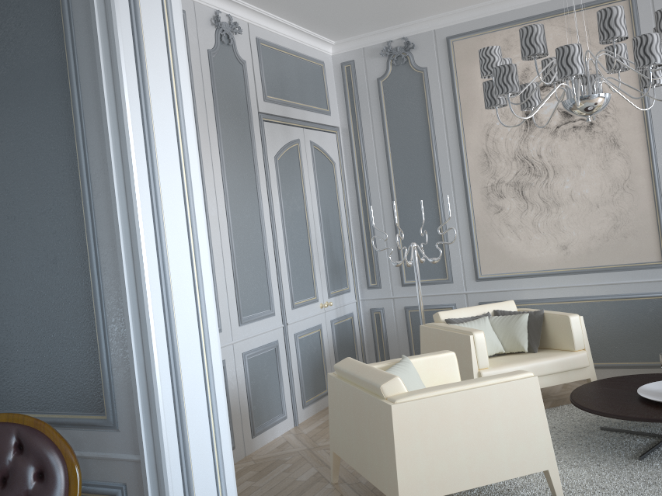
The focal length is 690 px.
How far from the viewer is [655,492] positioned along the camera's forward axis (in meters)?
2.91

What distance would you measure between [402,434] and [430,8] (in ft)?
10.9

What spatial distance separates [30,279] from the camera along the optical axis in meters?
2.08

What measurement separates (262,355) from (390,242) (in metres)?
1.66

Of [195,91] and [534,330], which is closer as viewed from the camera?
[195,91]

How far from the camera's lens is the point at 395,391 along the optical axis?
2.79 m

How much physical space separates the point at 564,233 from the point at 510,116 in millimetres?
921

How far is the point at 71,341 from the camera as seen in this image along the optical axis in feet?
6.63

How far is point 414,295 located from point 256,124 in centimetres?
189

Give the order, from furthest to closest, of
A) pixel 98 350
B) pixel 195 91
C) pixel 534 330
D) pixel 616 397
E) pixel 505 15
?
pixel 505 15 → pixel 534 330 → pixel 195 91 → pixel 616 397 → pixel 98 350

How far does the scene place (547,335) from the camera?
4.49m

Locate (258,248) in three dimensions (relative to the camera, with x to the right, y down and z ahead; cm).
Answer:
(-46, 0, 433)

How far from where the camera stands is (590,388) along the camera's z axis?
12.3ft

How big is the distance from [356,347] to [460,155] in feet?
5.53

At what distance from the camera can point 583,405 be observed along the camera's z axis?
136 inches

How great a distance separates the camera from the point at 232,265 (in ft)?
13.3

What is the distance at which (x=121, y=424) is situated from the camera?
1954mm

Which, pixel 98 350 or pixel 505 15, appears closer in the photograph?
pixel 98 350

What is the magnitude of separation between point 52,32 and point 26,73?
16cm

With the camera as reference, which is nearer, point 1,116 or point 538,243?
point 1,116

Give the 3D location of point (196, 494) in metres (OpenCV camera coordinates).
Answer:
(-0.39, 0.72, 2.02)

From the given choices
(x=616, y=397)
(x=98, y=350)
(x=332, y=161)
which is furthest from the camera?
(x=332, y=161)

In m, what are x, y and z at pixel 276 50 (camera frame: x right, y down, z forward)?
(-0.38, -1.38, 4.77)
